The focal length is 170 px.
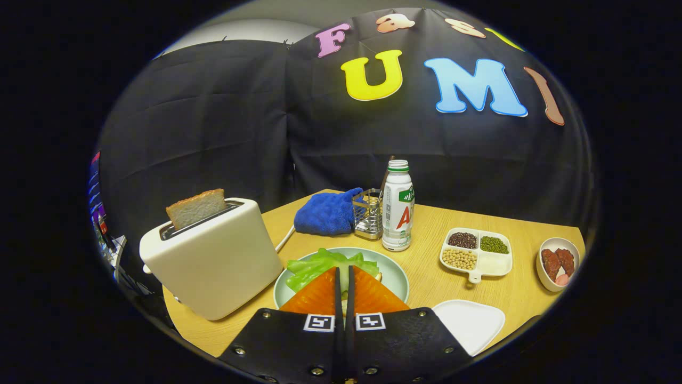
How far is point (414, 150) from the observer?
23.87 inches

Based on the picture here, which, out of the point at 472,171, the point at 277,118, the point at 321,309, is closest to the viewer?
the point at 321,309

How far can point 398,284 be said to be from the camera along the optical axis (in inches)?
9.10

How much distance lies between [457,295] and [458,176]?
49.1cm

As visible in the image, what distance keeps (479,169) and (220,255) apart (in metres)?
0.729

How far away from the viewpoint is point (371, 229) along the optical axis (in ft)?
1.329

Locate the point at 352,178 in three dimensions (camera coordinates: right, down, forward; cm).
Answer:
(3.3, -11.2, 84.2)

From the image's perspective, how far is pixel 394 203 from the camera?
0.310 m

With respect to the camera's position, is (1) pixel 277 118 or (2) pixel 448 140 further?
(1) pixel 277 118

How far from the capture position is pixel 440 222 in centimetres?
42.6

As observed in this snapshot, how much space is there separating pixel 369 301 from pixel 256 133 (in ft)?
3.637

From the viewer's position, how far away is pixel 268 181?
3.374 feet

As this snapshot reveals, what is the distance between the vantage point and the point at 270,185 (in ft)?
3.443

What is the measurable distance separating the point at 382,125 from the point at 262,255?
0.671 meters

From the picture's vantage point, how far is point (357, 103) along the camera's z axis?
2.221ft

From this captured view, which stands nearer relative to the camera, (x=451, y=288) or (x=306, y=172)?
(x=451, y=288)

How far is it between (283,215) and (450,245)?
1.723 feet

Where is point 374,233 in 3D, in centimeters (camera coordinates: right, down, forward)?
(6.7, 9.4, 39.8)

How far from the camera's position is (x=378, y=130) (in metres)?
0.670

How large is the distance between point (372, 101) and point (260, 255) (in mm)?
743

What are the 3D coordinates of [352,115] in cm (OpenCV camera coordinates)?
(3.1, -43.8, 71.6)

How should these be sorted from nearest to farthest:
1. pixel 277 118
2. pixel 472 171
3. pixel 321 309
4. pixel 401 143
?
pixel 321 309 < pixel 472 171 < pixel 401 143 < pixel 277 118

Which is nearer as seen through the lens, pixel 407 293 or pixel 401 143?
pixel 407 293
